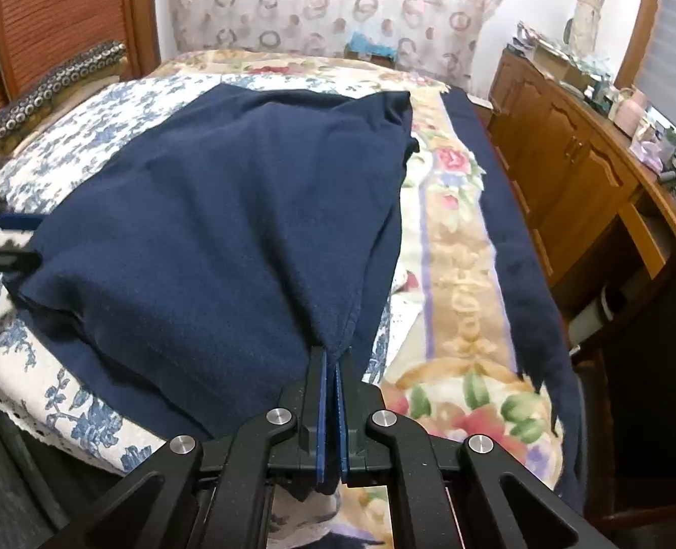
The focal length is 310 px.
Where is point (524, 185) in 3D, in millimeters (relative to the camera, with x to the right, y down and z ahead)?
(972, -459, 1367)

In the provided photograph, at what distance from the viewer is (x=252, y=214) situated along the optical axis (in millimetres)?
160

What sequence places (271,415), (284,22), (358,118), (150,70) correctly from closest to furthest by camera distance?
(271,415) < (358,118) < (150,70) < (284,22)

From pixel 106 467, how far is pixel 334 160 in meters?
0.233

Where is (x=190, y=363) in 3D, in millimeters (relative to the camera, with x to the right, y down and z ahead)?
(-62, 38, 117)

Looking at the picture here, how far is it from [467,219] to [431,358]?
35.4cm

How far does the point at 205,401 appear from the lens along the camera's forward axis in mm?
116

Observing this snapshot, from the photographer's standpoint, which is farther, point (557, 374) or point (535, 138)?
point (535, 138)

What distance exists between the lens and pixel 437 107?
102.9 centimetres

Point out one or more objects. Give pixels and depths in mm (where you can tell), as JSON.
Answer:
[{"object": "wooden sideboard", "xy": [574, 153], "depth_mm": 937}, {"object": "studded bolster", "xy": [49, 87]}, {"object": "rose-patterned blanket", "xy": [458, 264], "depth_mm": 559}]

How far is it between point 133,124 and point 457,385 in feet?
1.849

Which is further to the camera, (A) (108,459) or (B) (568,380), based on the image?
(B) (568,380)

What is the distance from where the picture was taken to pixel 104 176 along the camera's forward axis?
0.188m

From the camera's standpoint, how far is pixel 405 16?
4.753 feet

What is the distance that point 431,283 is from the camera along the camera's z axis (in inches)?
20.61

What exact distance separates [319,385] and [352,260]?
7.6cm

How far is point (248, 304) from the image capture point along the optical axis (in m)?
0.136

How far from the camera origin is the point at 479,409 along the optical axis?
0.385 m
